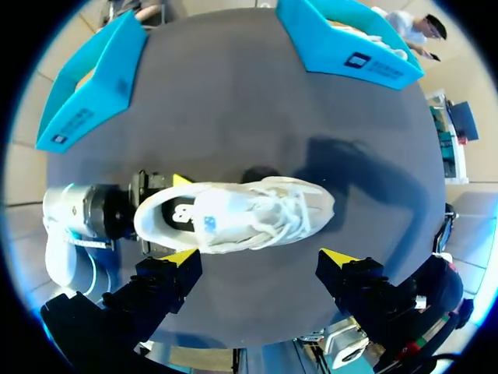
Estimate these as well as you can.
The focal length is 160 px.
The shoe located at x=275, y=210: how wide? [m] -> 0.078 meters
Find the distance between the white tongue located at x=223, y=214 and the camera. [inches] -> 7.1 inches
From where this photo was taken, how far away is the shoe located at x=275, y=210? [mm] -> 195 millimeters
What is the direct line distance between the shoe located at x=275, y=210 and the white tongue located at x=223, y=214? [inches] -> 2.4 inches
